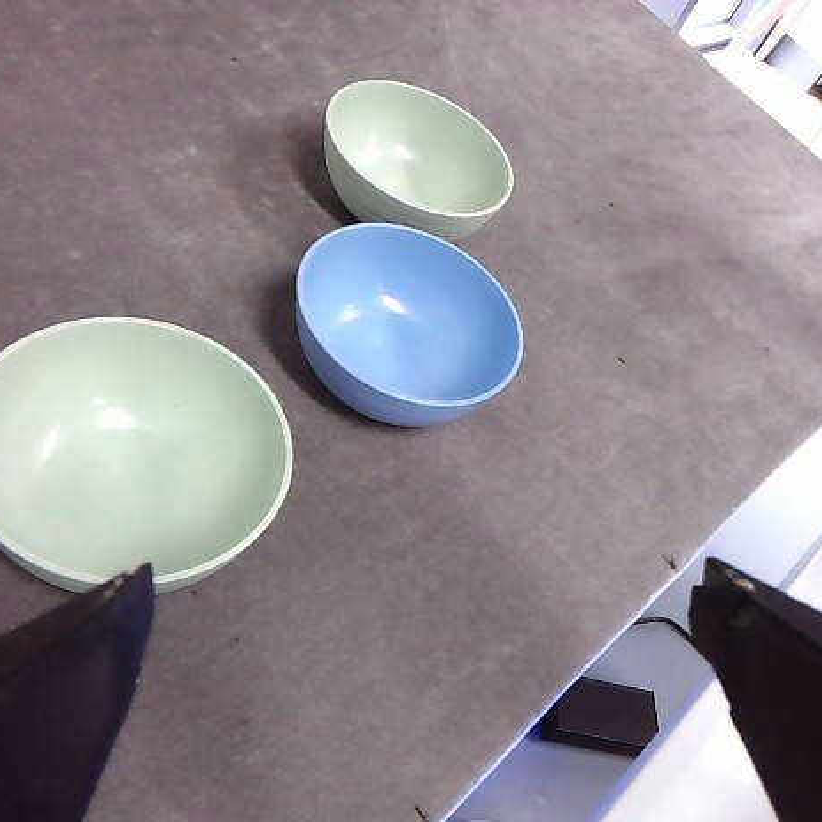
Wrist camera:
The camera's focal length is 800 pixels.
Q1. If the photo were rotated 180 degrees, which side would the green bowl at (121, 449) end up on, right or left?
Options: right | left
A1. right

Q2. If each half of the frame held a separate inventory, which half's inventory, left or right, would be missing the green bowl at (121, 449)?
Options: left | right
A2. right

